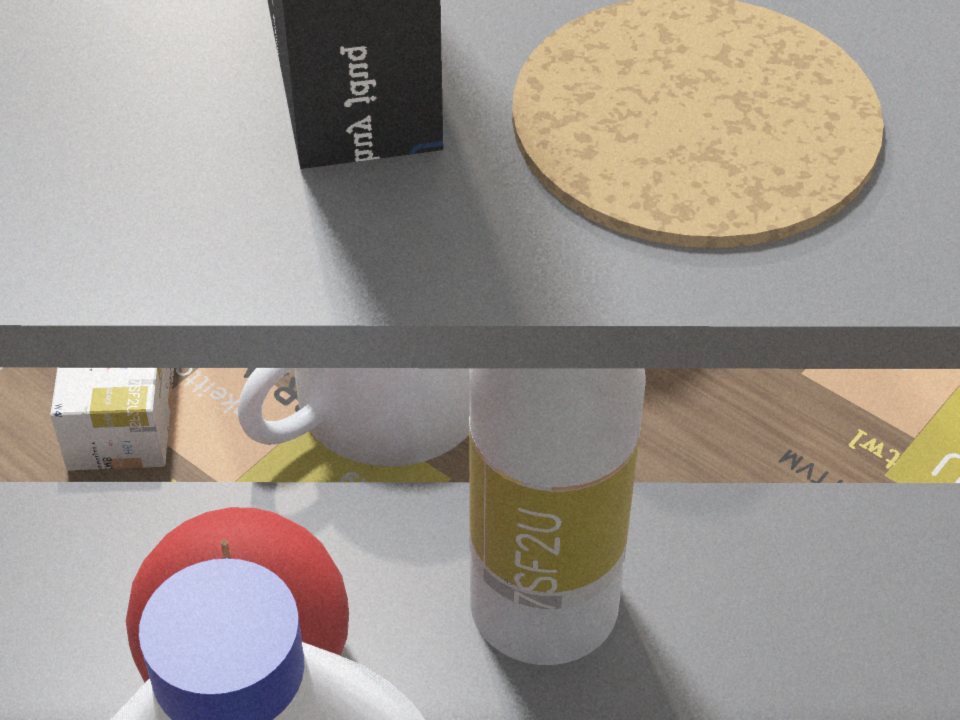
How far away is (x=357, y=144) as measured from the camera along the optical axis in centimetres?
42.6

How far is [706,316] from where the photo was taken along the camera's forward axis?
39.6 cm

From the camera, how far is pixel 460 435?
0.739 meters

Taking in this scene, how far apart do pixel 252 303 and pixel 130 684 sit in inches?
11.55

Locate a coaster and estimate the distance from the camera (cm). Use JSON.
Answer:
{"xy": [697, 122], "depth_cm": 43.6}

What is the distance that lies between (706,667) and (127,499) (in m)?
0.250

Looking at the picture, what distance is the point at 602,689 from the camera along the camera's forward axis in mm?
643

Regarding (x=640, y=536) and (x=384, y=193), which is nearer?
(x=384, y=193)

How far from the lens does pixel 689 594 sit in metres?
0.672

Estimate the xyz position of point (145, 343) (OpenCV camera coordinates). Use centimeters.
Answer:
(-8.0, -0.4, 39.8)

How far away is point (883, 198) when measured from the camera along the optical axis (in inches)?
16.65

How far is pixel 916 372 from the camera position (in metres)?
0.771

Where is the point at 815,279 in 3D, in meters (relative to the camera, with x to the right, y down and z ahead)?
(0.081, -0.020, 0.404)

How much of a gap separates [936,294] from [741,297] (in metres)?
0.047

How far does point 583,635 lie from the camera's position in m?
0.640

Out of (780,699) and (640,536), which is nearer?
(780,699)

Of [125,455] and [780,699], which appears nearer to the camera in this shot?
[780,699]
